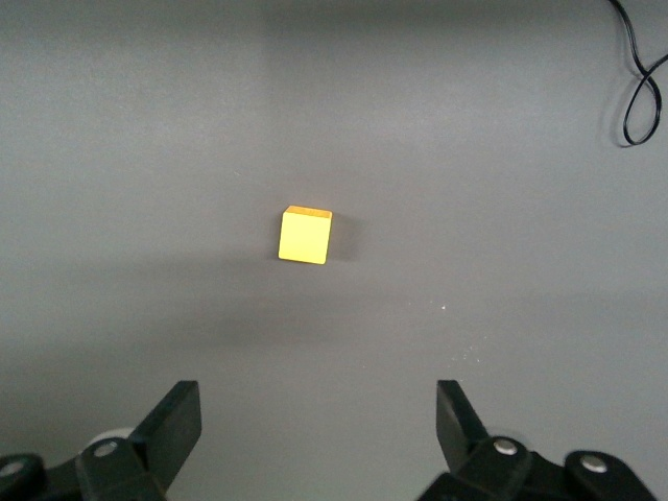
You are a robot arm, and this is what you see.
From the look of it, the surface at 30,93 is 434 millimetres from the camera.
The distance separating the surface at 633,481 and the surface at 57,405 is roughly 638 millimetres.
Of the surface at 210,306 and the surface at 633,481, the one farther from the camera is the surface at 210,306.
Of the pair the surface at 57,405 and the surface at 531,92, the one farther out is the surface at 57,405.
From the look of it, the surface at 548,73 is 429 millimetres from the camera.
In the real scene, the surface at 548,73 and the surface at 210,306 are separated by 465 millimetres, point to point.
